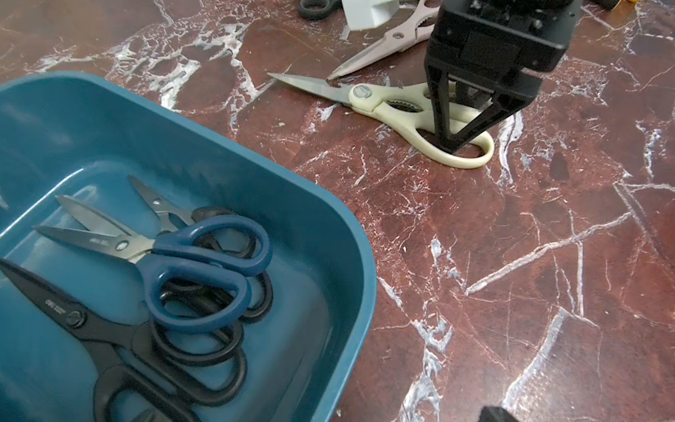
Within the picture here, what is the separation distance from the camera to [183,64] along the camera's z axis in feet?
1.005

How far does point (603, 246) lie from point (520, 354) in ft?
0.336

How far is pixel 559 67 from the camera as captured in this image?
0.335m

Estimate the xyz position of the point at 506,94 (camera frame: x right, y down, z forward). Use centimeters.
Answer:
(9.8, -6.3, 20.2)

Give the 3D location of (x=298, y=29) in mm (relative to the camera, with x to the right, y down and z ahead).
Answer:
(-41, -172, 345)

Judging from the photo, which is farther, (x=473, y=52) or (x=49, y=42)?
(x=49, y=42)

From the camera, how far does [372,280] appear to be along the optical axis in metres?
0.135

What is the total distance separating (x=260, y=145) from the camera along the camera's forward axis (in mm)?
261

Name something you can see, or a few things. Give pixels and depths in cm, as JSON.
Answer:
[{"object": "teal storage box", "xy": [359, 258], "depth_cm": 14.3}]

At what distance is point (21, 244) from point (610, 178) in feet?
1.382

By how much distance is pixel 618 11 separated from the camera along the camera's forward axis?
0.395m

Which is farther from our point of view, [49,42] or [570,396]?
[49,42]

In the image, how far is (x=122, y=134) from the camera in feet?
0.688

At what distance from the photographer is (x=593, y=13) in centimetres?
39.1

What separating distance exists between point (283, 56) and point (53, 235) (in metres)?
0.234

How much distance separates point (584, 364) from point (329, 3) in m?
0.365

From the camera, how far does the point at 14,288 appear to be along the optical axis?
0.184 meters

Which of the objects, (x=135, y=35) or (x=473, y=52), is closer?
(x=473, y=52)
